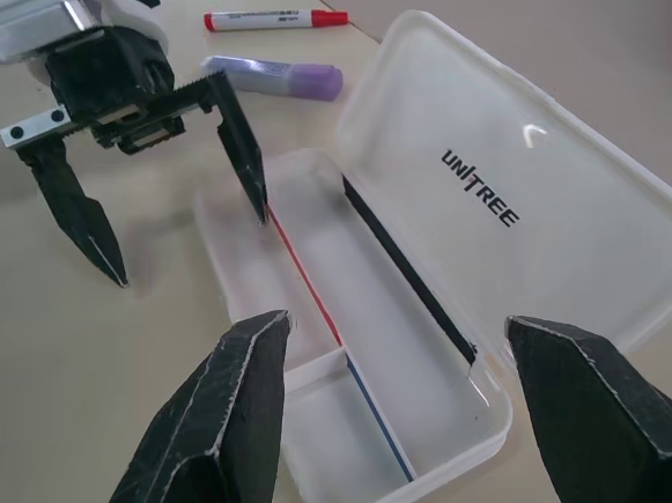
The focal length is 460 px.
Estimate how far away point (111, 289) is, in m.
0.233
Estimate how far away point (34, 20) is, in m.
0.153
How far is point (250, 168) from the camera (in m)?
0.233
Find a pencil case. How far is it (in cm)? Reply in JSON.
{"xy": [545, 220], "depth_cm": 18.3}
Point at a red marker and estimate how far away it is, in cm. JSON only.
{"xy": [275, 20], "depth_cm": 39.4}
